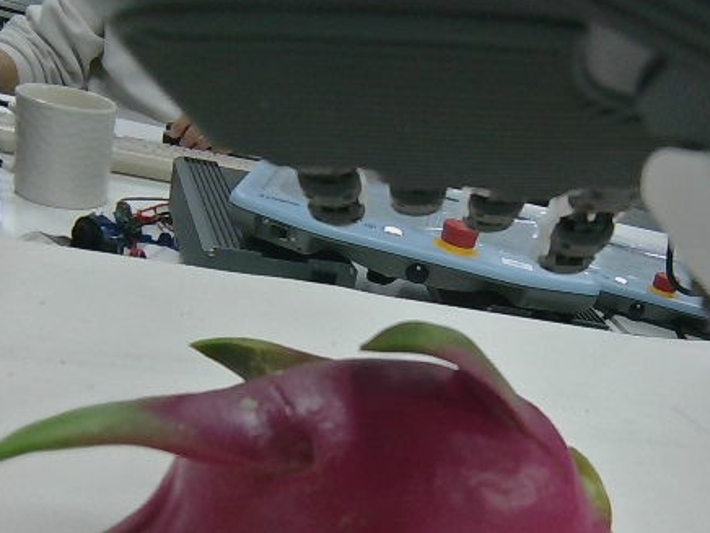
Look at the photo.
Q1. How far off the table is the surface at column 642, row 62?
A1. 18.6cm

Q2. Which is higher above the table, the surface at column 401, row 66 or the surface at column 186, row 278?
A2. the surface at column 401, row 66

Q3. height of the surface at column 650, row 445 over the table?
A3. 0.0cm

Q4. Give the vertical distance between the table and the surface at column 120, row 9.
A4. 17.6cm

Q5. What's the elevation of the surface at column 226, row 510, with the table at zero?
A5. 7.7cm

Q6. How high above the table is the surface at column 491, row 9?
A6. 18.6cm

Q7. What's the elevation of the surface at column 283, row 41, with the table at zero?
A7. 17.7cm

